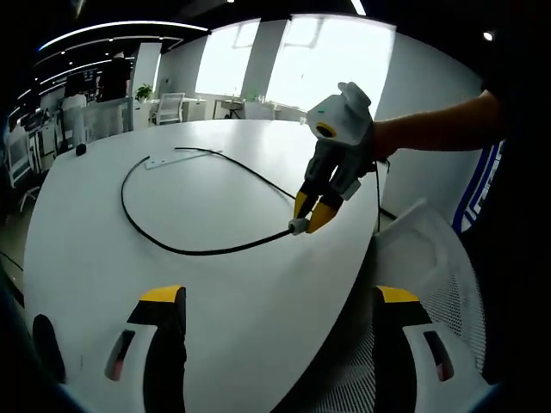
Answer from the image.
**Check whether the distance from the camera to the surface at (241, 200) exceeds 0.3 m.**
yes

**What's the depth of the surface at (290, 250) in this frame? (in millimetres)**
Approximately 319 mm.

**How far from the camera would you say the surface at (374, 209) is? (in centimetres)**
About 54 cm from the camera.

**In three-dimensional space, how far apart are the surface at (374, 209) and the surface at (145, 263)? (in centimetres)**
Around 62 cm, point to point.

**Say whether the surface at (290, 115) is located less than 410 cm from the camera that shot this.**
yes

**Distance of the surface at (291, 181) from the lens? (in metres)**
That's 0.56 m.

